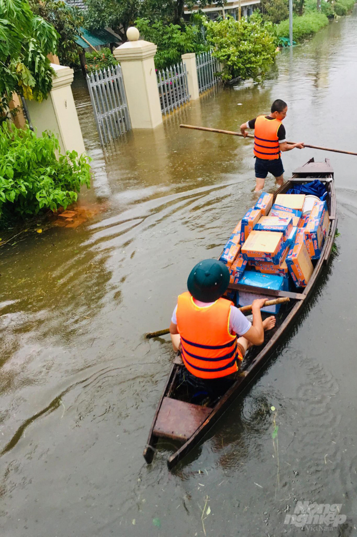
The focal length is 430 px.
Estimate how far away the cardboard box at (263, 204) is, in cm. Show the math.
Edge pixels: (272, 193), (261, 215)
True size ≈ 30.0 cm
Size in pixels = √((272 − 261)² + (215 − 193)²) = 25 px
Depth = focal length × true size ÷ size in pixels = 430 × 30.0 ÷ 25 = 516.0 cm
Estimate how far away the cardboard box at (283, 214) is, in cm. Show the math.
Edge pixels: (270, 209), (299, 219)
True size ≈ 39.0 cm
Size in pixels = √((299 − 270)² + (219 − 209)²) = 31 px
Depth = focal length × true size ÷ size in pixels = 430 × 39.0 ÷ 31 = 541.0 cm
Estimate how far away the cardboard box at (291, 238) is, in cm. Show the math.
Edge pixels: (297, 227), (287, 245)
True size ≈ 23.3 cm
Size in pixels = √((297 − 287)² + (245 − 227)²) = 21 px
Depth = focal length × true size ÷ size in pixels = 430 × 23.3 ÷ 21 = 477.1 cm
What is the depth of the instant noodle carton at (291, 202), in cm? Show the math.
Edge pixels: (276, 196), (304, 203)
True size ≈ 38.1 cm
Size in pixels = √((304 − 276)² + (203 − 196)²) = 29 px
Depth = focal length × true size ÷ size in pixels = 430 × 38.1 ÷ 29 = 564.9 cm
